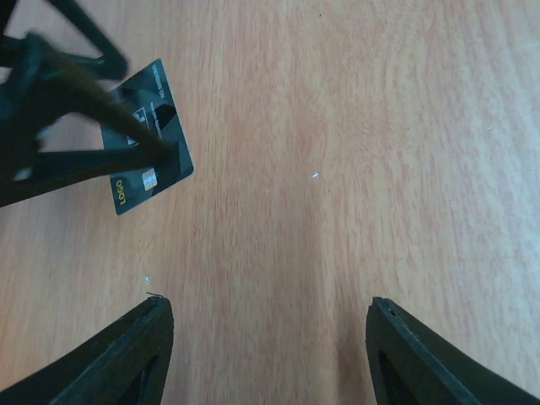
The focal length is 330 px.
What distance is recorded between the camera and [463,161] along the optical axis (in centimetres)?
12.4

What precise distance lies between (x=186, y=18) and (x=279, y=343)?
0.192 metres

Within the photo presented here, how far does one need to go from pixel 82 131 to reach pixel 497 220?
0.750 ft

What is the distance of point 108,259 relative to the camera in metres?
0.177

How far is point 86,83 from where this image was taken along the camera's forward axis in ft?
0.364

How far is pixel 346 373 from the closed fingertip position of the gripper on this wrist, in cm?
4.9

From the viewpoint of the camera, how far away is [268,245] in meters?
0.145

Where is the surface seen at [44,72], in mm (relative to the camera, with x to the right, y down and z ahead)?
(-66, -38, 97)

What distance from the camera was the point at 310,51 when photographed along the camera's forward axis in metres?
0.162

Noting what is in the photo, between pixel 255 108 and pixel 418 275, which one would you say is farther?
pixel 255 108

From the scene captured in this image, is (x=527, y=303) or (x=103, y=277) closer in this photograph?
(x=527, y=303)

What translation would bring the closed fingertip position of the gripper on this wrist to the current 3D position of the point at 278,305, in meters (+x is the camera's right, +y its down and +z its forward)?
(0.004, 0.010, 0.041)

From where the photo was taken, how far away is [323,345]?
0.126m

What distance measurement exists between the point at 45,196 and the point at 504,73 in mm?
252

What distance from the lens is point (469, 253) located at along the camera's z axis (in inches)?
4.56

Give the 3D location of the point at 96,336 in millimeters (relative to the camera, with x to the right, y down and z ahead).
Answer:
(-35, 28, 67)

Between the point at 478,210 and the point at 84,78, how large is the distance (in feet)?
0.476

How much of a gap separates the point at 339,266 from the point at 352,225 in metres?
0.017

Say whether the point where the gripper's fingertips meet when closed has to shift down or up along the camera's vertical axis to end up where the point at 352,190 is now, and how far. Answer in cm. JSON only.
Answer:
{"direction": "up", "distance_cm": 3.8}

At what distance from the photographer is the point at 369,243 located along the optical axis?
0.129m

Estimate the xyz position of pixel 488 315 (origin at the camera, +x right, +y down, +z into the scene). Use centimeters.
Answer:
(7.4, 3.8, 10.9)

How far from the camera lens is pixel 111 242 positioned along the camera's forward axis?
17.9cm

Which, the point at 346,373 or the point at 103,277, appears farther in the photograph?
the point at 103,277

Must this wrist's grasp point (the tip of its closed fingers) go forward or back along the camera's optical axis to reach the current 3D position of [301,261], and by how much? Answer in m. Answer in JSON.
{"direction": "forward", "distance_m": 0.042}

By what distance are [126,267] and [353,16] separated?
16.9cm

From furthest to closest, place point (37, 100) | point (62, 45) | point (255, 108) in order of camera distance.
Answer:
1. point (62, 45)
2. point (255, 108)
3. point (37, 100)

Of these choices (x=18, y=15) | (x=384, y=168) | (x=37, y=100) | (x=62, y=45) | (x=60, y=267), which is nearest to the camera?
(x=37, y=100)
